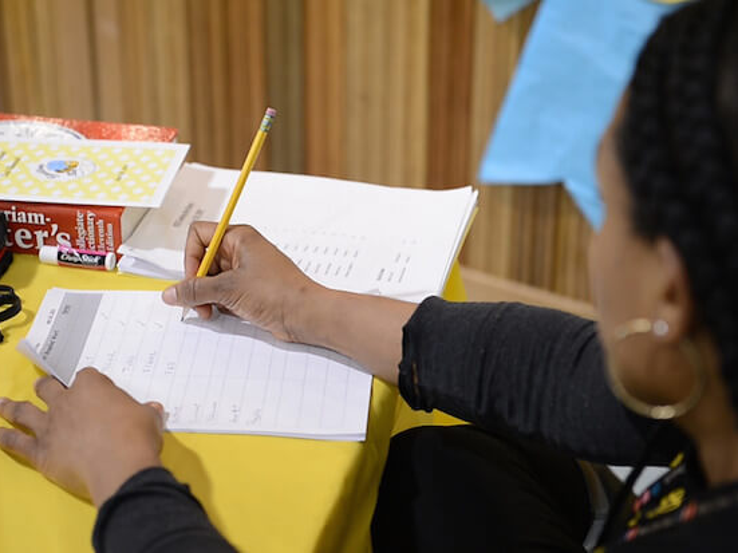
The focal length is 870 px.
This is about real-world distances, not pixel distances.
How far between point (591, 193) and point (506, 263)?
0.35 m

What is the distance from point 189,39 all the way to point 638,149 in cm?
183

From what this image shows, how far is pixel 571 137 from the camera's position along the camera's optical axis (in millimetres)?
1856

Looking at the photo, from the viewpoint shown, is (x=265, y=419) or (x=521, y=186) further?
(x=521, y=186)

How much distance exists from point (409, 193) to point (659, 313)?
0.62 meters

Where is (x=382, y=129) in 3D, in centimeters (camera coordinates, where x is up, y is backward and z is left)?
(37, -221, -3)

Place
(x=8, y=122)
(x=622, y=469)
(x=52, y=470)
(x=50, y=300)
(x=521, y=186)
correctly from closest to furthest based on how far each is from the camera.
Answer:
(x=52, y=470), (x=50, y=300), (x=8, y=122), (x=622, y=469), (x=521, y=186)

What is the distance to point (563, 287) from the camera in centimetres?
208

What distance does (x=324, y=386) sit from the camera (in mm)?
801

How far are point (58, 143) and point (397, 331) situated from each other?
0.55 meters

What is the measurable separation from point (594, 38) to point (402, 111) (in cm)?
54

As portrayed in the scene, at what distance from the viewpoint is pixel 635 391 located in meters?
0.60

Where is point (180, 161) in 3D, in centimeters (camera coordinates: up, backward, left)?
(14, -109, 24)

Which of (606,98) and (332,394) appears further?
(606,98)

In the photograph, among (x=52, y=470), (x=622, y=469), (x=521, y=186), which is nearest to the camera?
(x=52, y=470)

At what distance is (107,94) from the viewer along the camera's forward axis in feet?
7.20

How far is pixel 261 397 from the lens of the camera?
2.54 ft

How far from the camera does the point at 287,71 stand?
2.32 meters

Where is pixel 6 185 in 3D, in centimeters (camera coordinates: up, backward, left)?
(11, -103, 43)

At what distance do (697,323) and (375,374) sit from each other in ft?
1.22

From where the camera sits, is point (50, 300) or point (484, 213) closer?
point (50, 300)

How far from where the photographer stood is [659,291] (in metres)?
0.53

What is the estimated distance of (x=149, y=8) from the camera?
2131 mm
